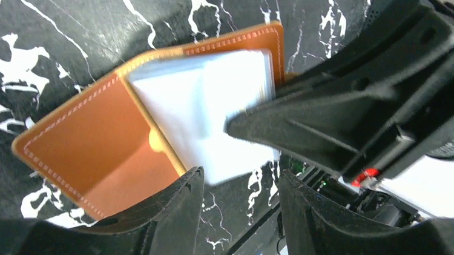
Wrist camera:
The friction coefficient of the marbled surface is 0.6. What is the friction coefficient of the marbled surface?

0.6

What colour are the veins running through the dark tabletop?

White

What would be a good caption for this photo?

A black gripper reaches over an open brown stitched holder on a marbled surface.

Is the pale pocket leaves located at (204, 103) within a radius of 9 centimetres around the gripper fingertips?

Yes.

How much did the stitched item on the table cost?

Can't tell from the photo

